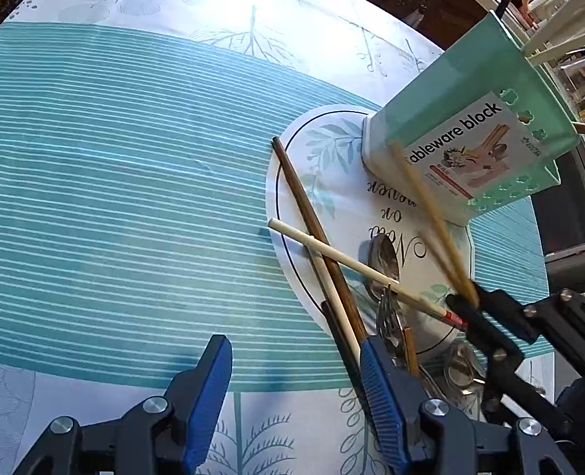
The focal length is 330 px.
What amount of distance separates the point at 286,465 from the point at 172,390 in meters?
0.10

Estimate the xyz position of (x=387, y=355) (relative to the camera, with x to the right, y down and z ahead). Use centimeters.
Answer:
(3.3, 4.0, 10.4)

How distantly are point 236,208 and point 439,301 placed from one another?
0.17 m

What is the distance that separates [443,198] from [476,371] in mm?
140

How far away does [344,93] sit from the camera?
0.839ft

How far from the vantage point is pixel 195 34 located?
20.7 centimetres

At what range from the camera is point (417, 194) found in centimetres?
23.9

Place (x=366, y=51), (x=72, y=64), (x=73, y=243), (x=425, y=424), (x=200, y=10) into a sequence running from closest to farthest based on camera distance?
(x=425, y=424)
(x=73, y=243)
(x=72, y=64)
(x=200, y=10)
(x=366, y=51)

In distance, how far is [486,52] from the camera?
138mm

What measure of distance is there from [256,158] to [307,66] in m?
0.12

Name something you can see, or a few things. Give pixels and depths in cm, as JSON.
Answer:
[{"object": "pale chopstick", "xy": [347, 263], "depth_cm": 18.6}, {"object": "round placemat", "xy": [347, 198], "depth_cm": 21.6}, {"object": "dark brown chopstick", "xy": [309, 219], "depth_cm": 19.4}, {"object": "tablecloth", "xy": [80, 198], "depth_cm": 14.0}]

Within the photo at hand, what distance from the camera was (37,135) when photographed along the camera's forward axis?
0.445 feet

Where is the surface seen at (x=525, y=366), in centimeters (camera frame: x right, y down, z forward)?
(25.9, 13.6, 27.3)

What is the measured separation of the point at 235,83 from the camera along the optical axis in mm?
207

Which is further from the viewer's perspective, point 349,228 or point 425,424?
point 349,228

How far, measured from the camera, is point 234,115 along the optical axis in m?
0.20

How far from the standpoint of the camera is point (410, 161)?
214 mm

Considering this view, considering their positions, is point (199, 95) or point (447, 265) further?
point (447, 265)
